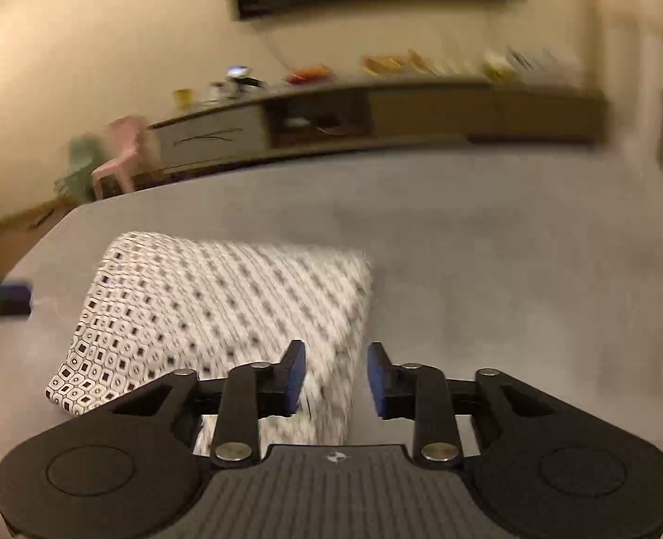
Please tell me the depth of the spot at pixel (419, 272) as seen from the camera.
32.7 centimeters.
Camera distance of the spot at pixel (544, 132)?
145.0 centimeters.
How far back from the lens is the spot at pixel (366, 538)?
4.0 centimeters.
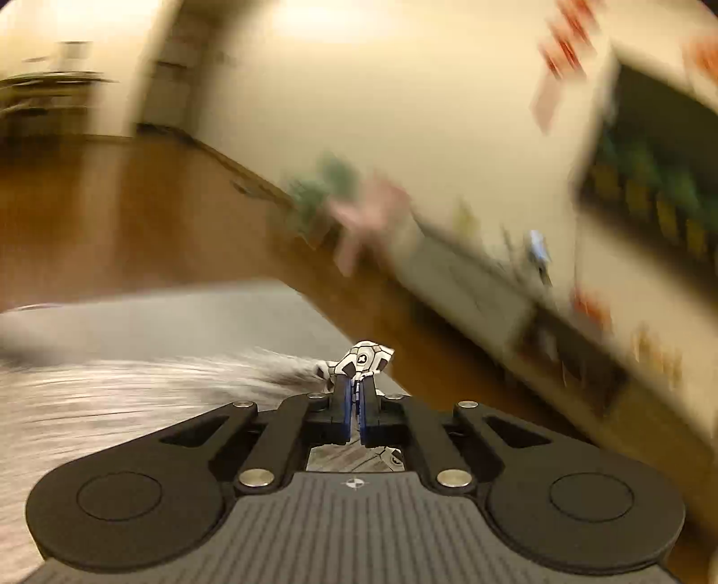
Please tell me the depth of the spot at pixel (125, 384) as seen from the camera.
24.2 centimeters.
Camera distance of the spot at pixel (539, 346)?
140.0 centimeters.
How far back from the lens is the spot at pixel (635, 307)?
121.7 centimeters.
